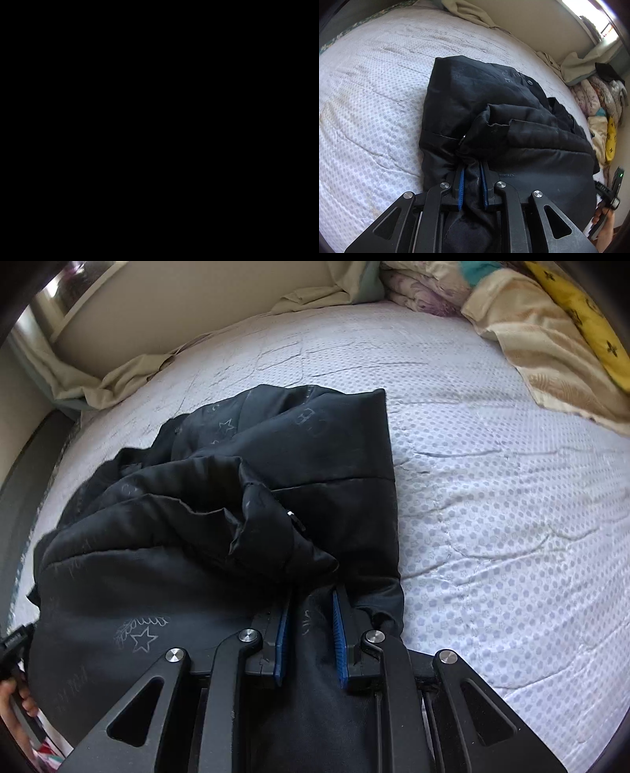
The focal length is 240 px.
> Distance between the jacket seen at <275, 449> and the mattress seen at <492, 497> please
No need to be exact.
Approximately 13 cm.
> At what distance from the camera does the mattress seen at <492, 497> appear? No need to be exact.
Maybe 12 cm.
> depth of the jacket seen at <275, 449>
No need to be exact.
I'd estimate 12 cm.
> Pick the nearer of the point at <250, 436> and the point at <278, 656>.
Closer: the point at <278, 656>
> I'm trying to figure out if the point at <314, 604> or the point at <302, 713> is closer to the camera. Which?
The point at <302, 713> is the nearer one.
